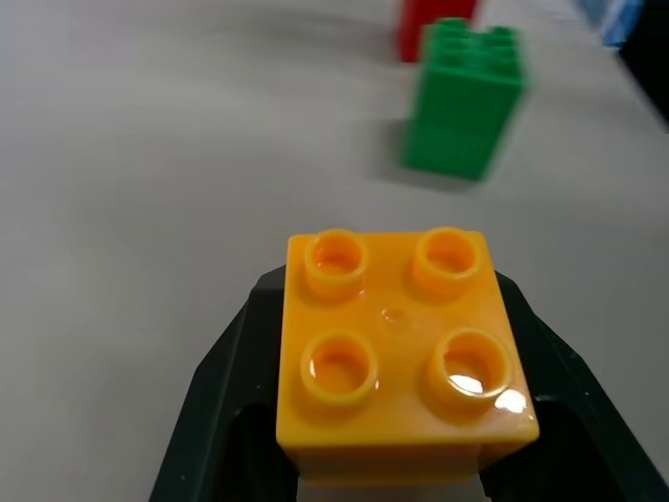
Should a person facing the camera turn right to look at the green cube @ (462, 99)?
no
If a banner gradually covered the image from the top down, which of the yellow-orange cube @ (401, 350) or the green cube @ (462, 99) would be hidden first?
the green cube
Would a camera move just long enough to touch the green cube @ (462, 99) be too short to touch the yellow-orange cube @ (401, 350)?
no
